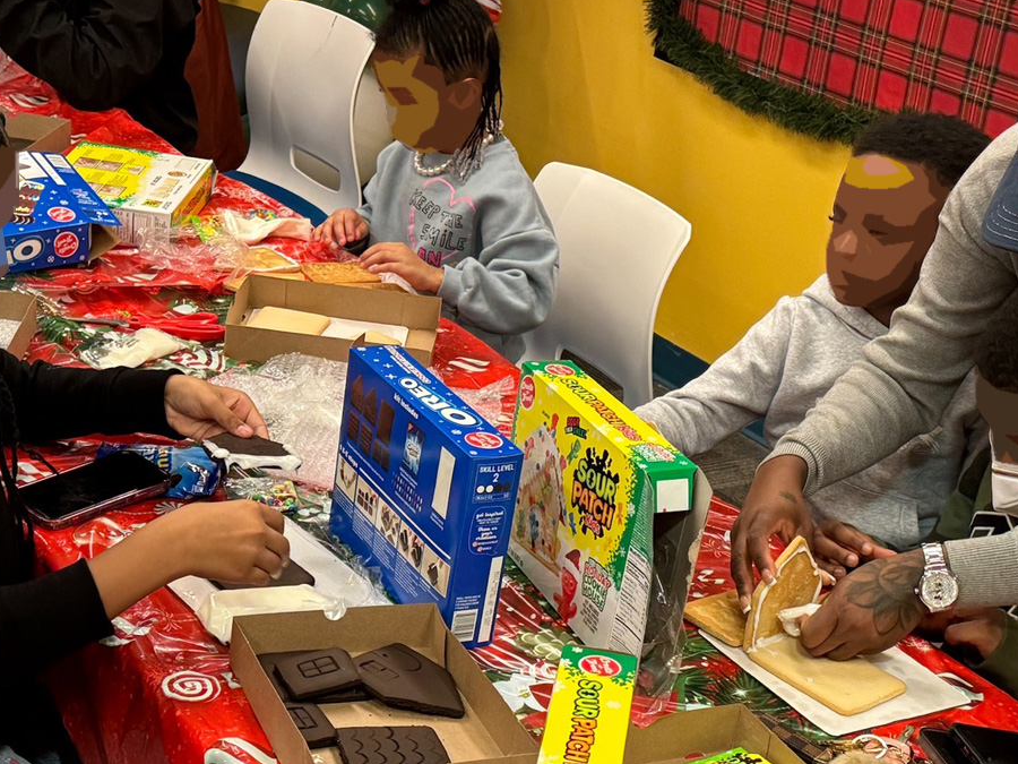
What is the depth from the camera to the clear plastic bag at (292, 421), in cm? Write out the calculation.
Edges: (298, 353), (298, 480)
Physical span across the line of sight: about 18.8 cm
Span in pixels = 480 - 353 = 127 px
Focal length: about 1330 px
Depth = focal length * physical span / span in pixels = 1330 * 18.8 / 127 = 196.9 cm
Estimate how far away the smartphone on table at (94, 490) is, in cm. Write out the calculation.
Edges: (27, 511), (158, 467)
Physical span across the line of sight: about 17.9 cm
Span in pixels = sqrt((158 - 27)^2 + (511 - 467)^2) = 138 px
Depth = focal length * physical span / span in pixels = 1330 * 17.9 / 138 = 172.5 cm
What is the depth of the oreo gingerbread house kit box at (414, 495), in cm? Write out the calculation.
Edges: (354, 348), (486, 644)
Physical span across the line of sight: about 35.9 cm
Span in pixels = sqrt((486 - 354)^2 + (644 - 348)^2) = 324 px
Depth = focal length * physical span / span in pixels = 1330 * 35.9 / 324 = 147.4 cm
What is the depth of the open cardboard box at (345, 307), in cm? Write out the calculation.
Edges: (227, 317), (439, 322)
Physical span across the line of sight: about 35.9 cm
Span in pixels = sqrt((439 - 227)^2 + (322 - 317)^2) = 212 px
Depth = focal length * physical span / span in pixels = 1330 * 35.9 / 212 = 225.2 cm
